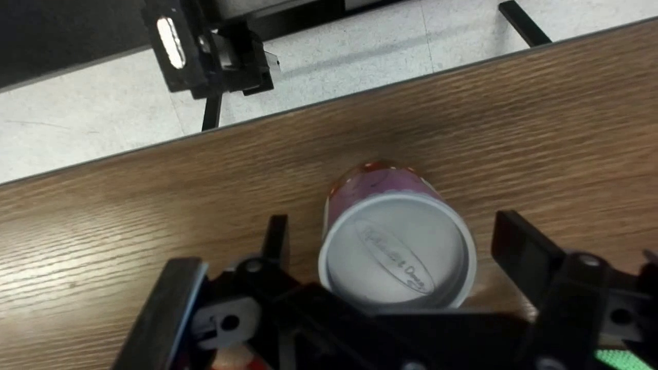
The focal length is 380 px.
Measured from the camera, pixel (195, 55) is 6.5 inches away.
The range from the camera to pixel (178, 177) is 8.9 inches.
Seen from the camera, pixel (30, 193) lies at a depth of 9.4 inches.
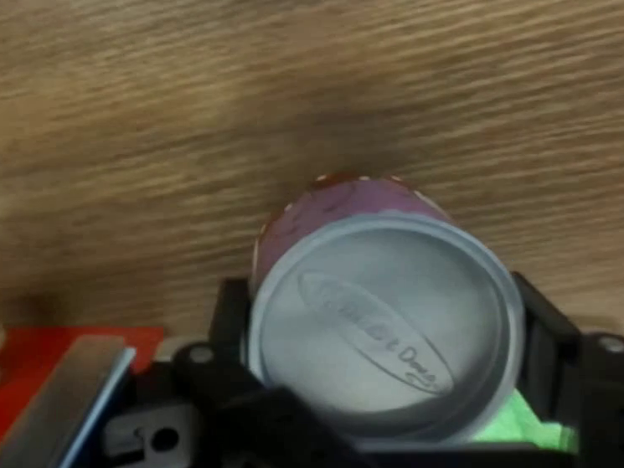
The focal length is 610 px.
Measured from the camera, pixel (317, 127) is 9.0 inches away.
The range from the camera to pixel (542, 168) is 9.3 inches.
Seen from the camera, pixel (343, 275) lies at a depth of 5.6 inches.
